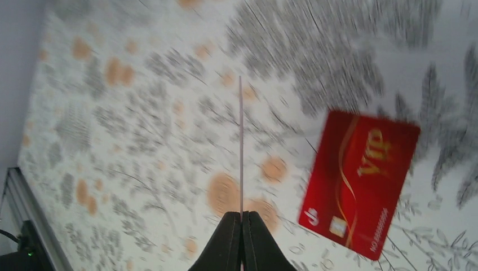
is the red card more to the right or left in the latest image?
right
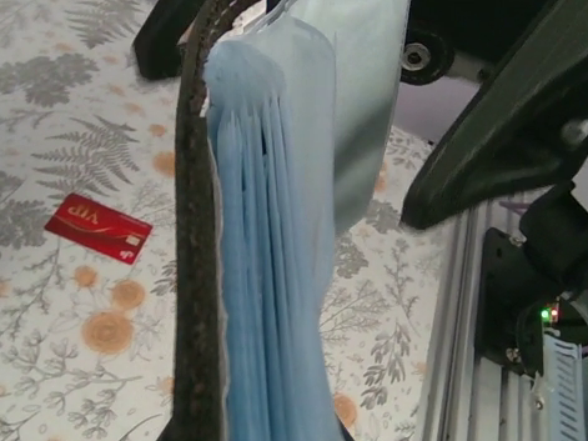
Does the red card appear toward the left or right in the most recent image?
left
